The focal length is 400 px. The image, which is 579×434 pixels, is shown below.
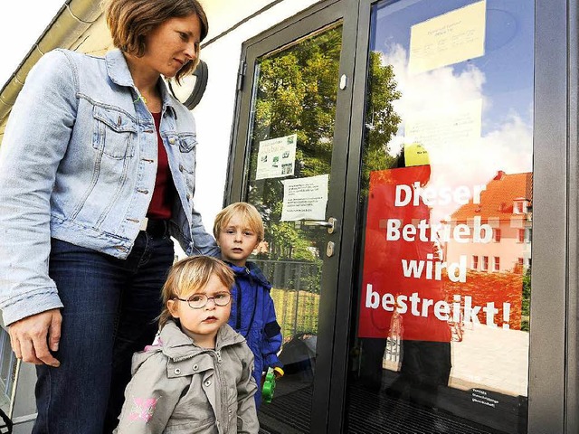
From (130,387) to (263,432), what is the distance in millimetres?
1338

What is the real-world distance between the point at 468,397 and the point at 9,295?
60.6 inches

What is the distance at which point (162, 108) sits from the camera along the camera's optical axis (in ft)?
4.06

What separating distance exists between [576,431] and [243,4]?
3032mm

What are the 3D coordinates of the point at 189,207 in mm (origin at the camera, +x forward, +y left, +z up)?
(1265, 316, 30)

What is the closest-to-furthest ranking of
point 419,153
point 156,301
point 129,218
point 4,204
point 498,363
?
point 4,204, point 129,218, point 156,301, point 498,363, point 419,153

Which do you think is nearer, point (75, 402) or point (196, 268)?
point (75, 402)

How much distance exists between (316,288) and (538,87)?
4.33 ft

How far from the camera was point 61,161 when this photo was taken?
3.25 feet

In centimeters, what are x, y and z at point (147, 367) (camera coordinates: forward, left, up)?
(110, 39, -41)

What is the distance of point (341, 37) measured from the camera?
2236mm

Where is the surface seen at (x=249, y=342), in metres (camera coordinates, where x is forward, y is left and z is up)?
(1.60, 0.16, -0.50)

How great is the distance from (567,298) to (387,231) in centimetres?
75

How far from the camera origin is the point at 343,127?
6.87ft

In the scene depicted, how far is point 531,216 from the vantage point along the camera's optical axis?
56.2 inches

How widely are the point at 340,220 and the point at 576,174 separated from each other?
0.98 m

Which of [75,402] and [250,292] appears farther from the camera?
[250,292]

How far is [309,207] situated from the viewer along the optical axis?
89.0 inches

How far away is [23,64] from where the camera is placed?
14.9 feet

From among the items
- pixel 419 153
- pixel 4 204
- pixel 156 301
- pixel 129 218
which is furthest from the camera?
pixel 419 153

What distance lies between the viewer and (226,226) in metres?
1.63

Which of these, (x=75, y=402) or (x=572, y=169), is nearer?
(x=75, y=402)

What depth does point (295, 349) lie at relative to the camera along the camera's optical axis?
224cm
